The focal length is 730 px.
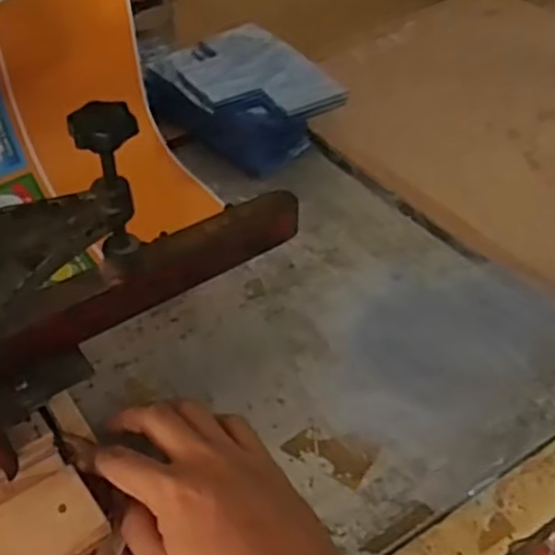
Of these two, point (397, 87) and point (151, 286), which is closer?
point (151, 286)

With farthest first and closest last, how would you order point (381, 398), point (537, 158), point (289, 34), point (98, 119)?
point (289, 34)
point (537, 158)
point (381, 398)
point (98, 119)

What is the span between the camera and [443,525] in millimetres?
427

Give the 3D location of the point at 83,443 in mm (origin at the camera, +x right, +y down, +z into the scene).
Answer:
(-121, 104, 445)

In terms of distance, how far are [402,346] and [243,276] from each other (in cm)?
12.9

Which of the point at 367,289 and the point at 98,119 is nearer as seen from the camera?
the point at 98,119

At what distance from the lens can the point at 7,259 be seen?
0.356 metres

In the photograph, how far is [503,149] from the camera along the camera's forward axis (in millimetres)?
676

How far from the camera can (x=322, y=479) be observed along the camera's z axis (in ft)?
1.440

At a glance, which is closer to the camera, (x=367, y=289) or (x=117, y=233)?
(x=117, y=233)

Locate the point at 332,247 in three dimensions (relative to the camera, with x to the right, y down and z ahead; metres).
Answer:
(0.042, -0.024, 0.587)

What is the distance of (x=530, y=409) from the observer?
0.479 m

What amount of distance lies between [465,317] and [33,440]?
0.302 meters

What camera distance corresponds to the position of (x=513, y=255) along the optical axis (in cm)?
58.0

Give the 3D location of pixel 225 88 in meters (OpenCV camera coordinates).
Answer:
(-0.048, -0.171, 0.669)

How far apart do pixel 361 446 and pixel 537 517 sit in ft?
0.337

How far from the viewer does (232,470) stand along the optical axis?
38.3cm

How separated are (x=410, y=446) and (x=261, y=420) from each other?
9.1 centimetres

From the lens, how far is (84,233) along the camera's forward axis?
38.3 centimetres

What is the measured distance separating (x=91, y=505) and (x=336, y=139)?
43.0 centimetres

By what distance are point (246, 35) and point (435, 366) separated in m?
0.397

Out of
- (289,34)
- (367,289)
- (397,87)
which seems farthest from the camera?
(289,34)

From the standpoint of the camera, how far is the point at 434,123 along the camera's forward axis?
70.7cm
